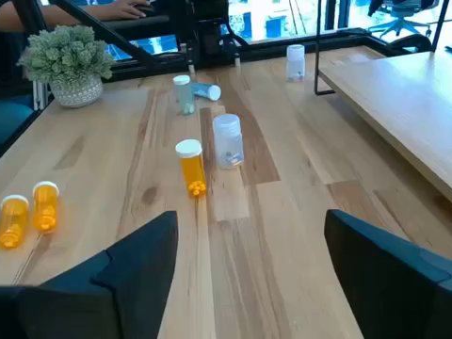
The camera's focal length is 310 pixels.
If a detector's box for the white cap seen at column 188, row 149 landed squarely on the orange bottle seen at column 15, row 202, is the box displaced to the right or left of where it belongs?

Left

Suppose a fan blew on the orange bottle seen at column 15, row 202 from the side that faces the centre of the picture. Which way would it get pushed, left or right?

Left

